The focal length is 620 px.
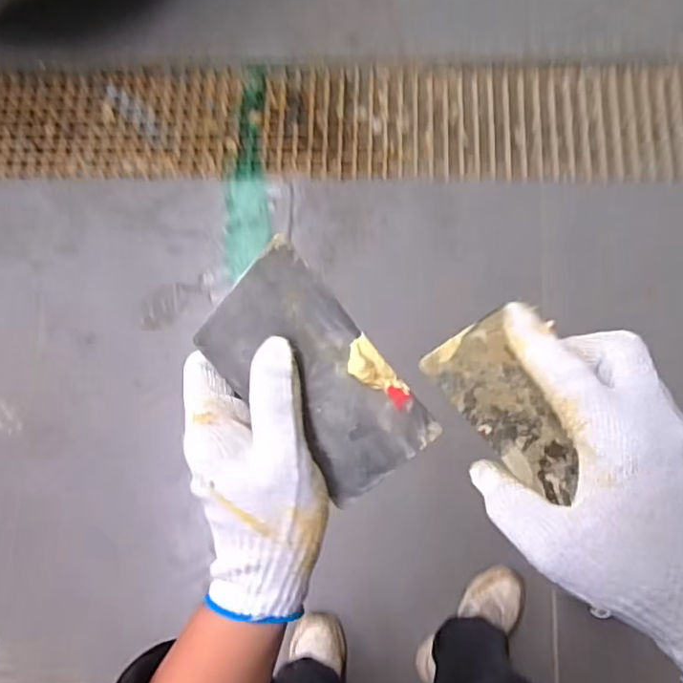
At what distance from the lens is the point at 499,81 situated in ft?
4.909

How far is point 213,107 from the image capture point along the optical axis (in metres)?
1.522

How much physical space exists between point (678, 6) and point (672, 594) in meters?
1.645

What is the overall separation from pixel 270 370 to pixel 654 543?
194 millimetres

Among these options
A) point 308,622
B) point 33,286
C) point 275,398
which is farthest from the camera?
point 33,286

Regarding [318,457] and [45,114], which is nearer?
[318,457]

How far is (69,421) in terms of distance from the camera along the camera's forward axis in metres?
1.350

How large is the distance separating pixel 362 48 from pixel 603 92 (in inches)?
22.51

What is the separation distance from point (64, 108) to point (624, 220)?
136.4cm

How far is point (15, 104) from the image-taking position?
1.500 metres

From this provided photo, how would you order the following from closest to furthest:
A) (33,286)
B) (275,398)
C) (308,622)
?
(275,398), (308,622), (33,286)

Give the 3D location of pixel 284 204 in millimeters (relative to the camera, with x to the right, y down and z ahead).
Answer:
(-137, -312, 1437)

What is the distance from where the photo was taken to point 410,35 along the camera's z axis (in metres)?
1.524

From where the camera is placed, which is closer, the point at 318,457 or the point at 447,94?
the point at 318,457

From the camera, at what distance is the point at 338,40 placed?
1.537 m

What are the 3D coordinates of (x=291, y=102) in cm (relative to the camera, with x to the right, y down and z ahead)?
(-12.5, -57.0, 151.0)

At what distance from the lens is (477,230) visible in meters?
1.422

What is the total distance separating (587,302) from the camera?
5.003ft

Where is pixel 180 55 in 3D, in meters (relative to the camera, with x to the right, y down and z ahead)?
(-0.402, -0.698, 1.535)

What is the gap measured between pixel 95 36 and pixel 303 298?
1510 millimetres

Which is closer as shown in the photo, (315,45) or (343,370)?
(343,370)

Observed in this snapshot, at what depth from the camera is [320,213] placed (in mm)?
1432

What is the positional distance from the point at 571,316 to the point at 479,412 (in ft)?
4.243
